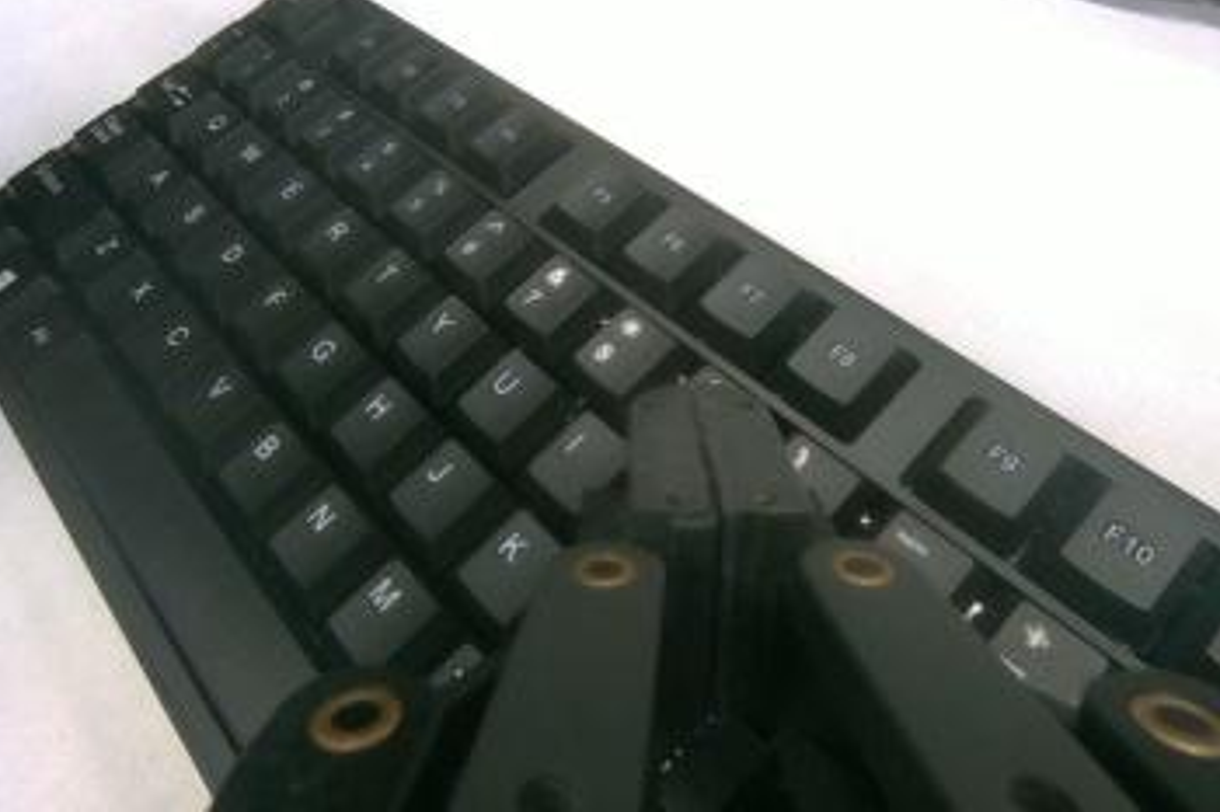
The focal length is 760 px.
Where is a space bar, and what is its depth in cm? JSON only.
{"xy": [245, 663], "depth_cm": 11.6}
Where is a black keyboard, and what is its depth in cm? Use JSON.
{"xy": [322, 297], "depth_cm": 15.4}
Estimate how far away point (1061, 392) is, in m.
0.14
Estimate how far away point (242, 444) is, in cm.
13.6
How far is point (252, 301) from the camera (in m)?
0.15
